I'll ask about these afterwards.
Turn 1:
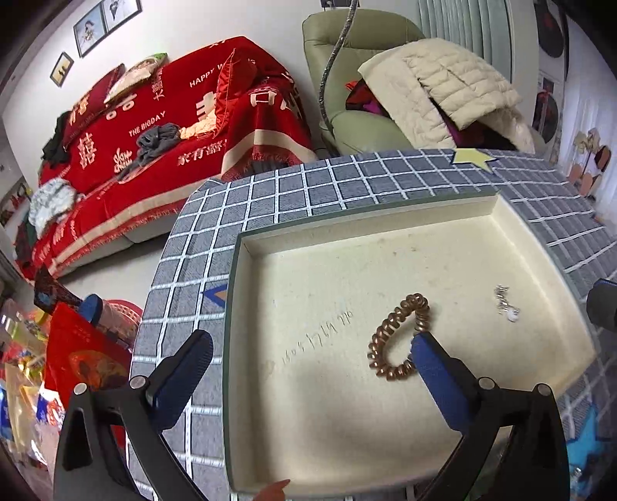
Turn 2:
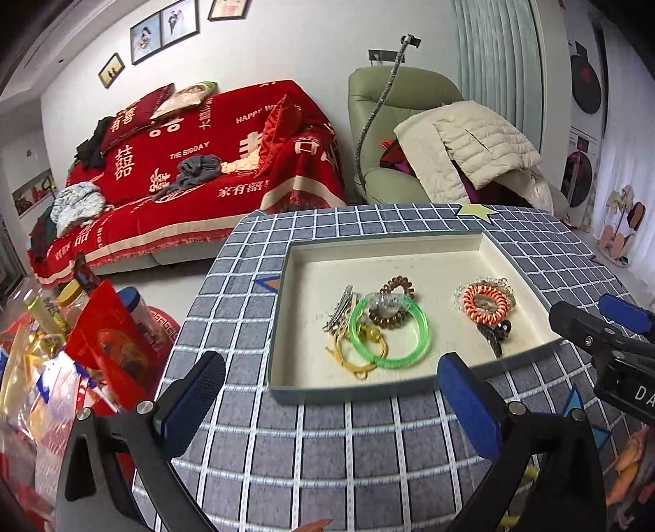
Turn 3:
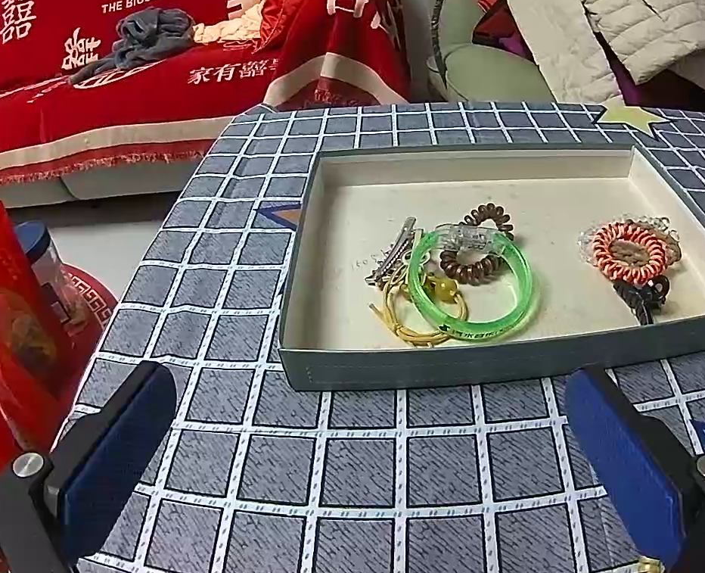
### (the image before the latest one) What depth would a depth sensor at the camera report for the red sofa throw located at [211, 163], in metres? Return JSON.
{"estimate_m": 1.240}

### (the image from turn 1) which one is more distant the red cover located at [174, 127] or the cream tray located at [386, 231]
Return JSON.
{"estimate": "red cover"}

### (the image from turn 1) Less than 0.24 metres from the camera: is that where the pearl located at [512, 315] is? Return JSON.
{"estimate": true}

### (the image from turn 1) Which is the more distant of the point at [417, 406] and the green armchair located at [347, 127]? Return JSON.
{"estimate": "green armchair located at [347, 127]"}

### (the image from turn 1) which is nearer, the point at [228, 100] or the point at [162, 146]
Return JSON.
{"estimate": "point at [228, 100]"}

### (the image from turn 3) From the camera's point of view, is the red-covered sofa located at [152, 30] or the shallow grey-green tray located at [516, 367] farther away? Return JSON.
{"estimate": "red-covered sofa"}

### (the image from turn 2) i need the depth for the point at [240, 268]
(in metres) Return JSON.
{"estimate_m": 0.358}

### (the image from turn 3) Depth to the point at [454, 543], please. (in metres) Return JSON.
{"estimate_m": 0.179}

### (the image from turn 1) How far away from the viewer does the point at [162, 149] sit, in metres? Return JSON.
{"estimate_m": 0.898}

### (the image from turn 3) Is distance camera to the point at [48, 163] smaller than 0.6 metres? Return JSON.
{"estimate": false}

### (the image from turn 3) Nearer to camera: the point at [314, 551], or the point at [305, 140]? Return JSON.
{"estimate": "point at [314, 551]"}

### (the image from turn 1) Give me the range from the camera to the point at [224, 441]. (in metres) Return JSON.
{"estimate_m": 0.102}

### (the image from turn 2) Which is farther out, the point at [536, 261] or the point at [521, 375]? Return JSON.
{"estimate": "point at [536, 261]"}

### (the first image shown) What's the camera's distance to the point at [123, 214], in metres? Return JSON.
{"estimate_m": 0.854}

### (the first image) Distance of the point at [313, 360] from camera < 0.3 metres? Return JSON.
{"estimate": true}

